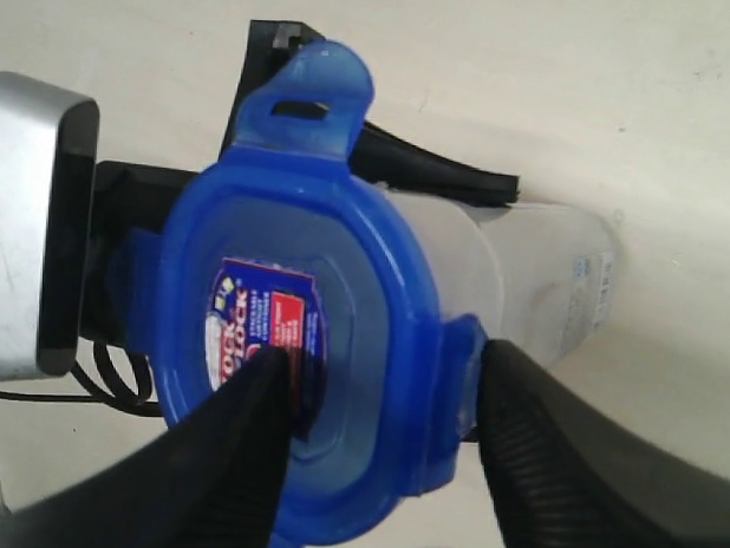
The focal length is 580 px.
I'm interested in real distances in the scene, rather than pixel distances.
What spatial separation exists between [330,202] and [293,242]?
0.041ft

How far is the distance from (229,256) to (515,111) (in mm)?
181

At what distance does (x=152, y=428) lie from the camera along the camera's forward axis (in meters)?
0.39

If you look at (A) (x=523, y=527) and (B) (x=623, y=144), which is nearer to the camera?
(A) (x=523, y=527)

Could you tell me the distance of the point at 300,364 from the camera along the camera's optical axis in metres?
0.12

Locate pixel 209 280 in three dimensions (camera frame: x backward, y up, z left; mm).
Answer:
(-131, -1, 35)

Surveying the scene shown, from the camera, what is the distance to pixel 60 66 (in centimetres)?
41.8

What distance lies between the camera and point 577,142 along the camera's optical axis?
249mm

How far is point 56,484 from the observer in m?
0.44

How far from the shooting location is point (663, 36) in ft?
0.76

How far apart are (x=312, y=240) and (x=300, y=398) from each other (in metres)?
0.03

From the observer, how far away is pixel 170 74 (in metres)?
0.36

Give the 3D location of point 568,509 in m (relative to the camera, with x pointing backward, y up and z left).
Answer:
(-0.071, -0.028, -0.024)

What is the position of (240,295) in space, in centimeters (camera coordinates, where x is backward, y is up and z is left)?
(-12.4, -0.5, 2.6)

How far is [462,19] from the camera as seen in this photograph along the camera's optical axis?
0.887 ft

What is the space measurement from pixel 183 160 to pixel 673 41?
0.890 ft

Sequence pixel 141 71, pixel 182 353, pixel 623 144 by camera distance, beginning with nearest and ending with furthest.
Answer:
1. pixel 182 353
2. pixel 623 144
3. pixel 141 71

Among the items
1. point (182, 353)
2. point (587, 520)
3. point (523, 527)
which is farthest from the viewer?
point (182, 353)

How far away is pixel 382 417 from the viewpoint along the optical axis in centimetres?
10.6

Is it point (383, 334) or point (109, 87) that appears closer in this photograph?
point (383, 334)

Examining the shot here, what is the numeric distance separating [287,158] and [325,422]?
0.05 meters

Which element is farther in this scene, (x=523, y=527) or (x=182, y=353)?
(x=182, y=353)

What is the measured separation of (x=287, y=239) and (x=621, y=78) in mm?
188
